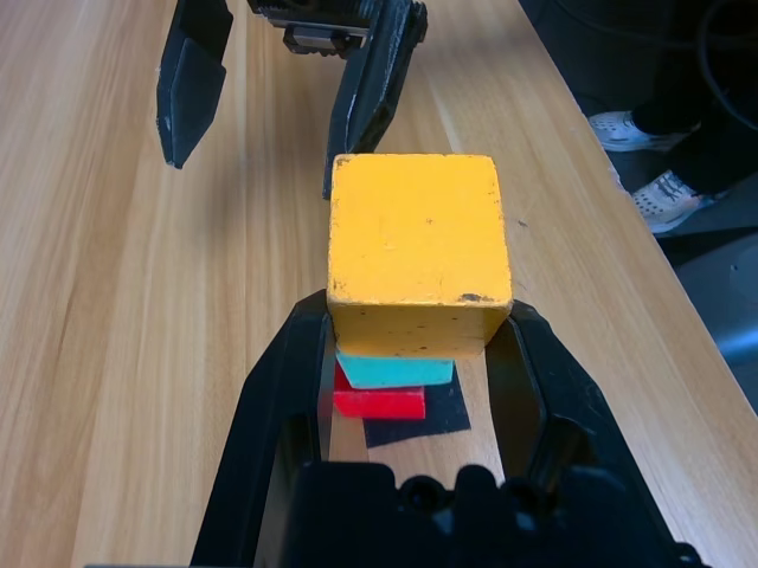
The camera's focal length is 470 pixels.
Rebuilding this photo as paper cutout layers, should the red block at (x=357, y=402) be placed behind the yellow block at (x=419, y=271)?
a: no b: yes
b
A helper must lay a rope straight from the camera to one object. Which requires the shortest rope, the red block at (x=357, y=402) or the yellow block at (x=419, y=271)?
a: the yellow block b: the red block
a
